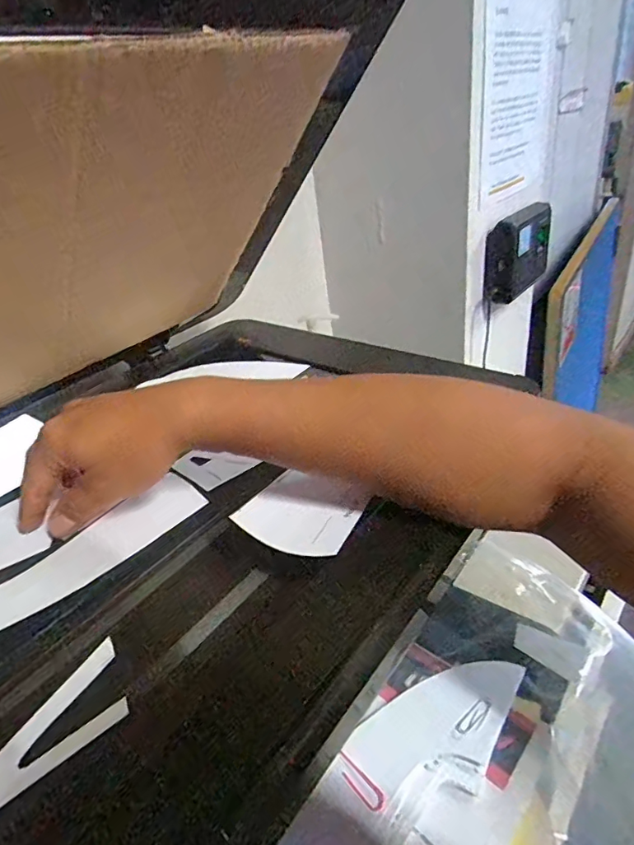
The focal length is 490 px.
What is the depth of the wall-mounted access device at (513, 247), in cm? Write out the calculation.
Endpoints: (520, 210), (511, 302)
Real size ≈ 14.2 cm
Size in the image = √((520 - 511)² + (302 - 210)²) = 92 px
Depth = focal length × real size / size in the image = 490 × 14.2 / 92 = 75.6 cm
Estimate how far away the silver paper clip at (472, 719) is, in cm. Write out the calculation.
Endpoints: (487, 701), (461, 734)
Real size ≈ 2.8 cm
Size in the image = √((487 - 461)² + (734 - 701)²) = 42 px
Depth = focal length × real size / size in the image = 490 × 2.8 / 42 = 32.7 cm
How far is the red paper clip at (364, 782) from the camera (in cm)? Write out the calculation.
Endpoints: (338, 754), (383, 805)
Real size ≈ 4.2 cm
Size in the image = √((383 - 338)² + (805 - 754)²) = 68 px
Depth = focal length × real size / size in the image = 490 × 4.2 / 68 = 30.3 cm
